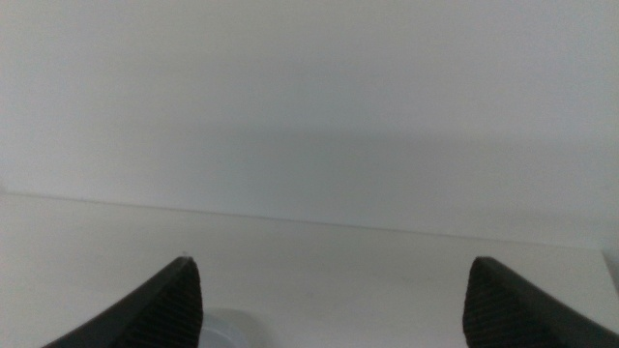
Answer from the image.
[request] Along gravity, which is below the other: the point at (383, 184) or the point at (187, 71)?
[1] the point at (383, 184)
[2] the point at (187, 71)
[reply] [1] the point at (383, 184)
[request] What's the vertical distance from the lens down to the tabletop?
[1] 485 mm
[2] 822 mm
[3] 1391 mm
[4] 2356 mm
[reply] [1] 485 mm
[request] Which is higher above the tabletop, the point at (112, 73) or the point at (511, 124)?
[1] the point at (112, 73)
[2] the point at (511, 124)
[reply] [1] the point at (112, 73)
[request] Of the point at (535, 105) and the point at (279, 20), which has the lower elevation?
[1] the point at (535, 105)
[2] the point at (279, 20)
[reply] [1] the point at (535, 105)
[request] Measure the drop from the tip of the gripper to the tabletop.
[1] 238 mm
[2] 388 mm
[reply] [2] 388 mm
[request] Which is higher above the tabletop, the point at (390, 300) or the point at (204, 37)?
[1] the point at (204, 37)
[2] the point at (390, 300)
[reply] [1] the point at (204, 37)
